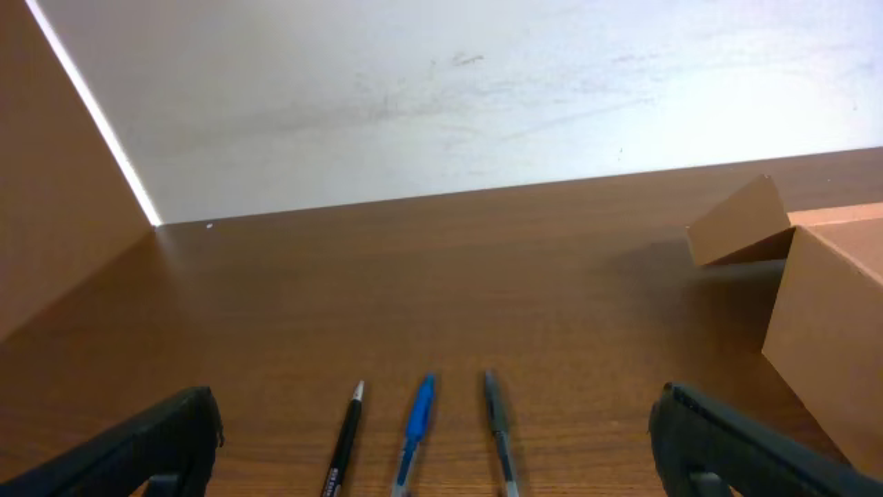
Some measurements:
Quick one: tapping the grey pen seen at (498, 420) to move it farther from the black pen seen at (351, 421). left or right side, as seen in the image?
=> left
Rotate this picture by 180°. Which side is the grey pen seen at (498, 420) on relative to the black pen seen at (351, 421), right or left?
=> left
